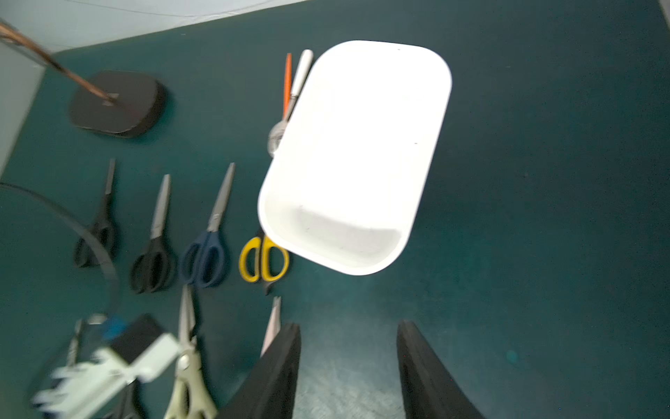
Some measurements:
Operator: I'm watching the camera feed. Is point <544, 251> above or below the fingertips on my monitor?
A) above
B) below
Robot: A
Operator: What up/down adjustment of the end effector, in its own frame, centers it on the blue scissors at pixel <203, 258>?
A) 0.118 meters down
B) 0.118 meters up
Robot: A
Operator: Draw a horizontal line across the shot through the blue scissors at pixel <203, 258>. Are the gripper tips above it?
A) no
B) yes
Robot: A
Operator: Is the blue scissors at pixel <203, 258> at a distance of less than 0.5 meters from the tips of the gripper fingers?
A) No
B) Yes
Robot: B
